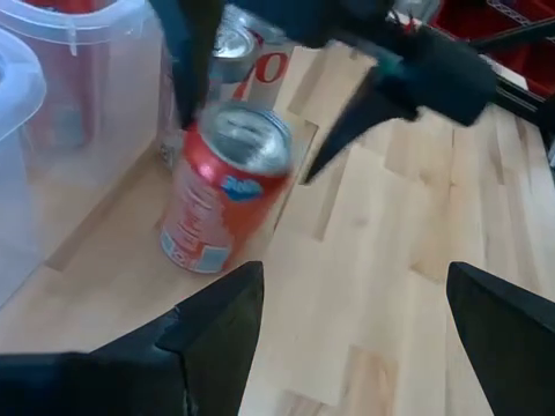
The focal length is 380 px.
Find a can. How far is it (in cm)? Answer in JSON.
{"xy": [234, 165], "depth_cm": 19.7}
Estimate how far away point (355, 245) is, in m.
0.352
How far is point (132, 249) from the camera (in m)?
0.272
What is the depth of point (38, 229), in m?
0.256
